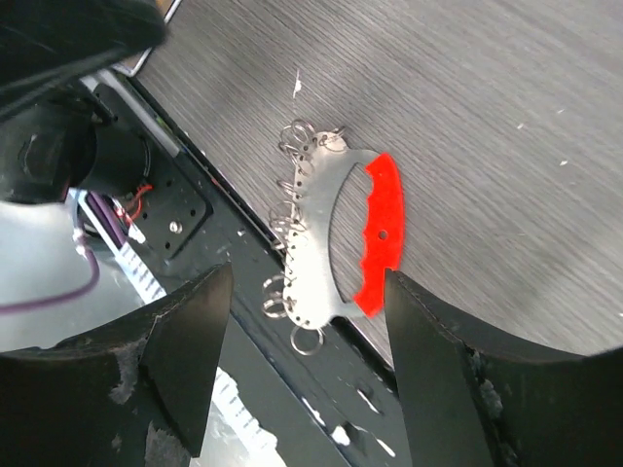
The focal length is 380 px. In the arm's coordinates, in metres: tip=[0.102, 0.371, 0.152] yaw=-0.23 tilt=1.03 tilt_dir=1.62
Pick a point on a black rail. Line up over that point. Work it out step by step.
Black rail: at (222, 187)
Going straight down, the gripper lands at: (388, 275)
Offset right in the picture ~ -0.148 m
Offset up in the picture ~ 0.076 m
Picture right, in the arm's axes = (cos(yaw), sin(yaw)) = (cos(-0.23), sin(-0.23)) = (0.974, -0.228)
Picture up, in the arm's axes = (-sin(yaw), cos(yaw)) = (0.228, 0.974)
Move = offset right * picture right + offset up * picture up = -0.148 * (0.974, -0.228) + 0.076 * (0.228, 0.974) = (-0.127, 0.108) m
Goal = tip + move = (0.102, 0.371) + (-0.127, 0.108) = (-0.025, 0.479) m
Length of the move = sqrt((-0.127)**2 + 0.108**2) = 0.167 m
Lined up before the move (within 0.02 m)? 0.167 >= 0.02, so no
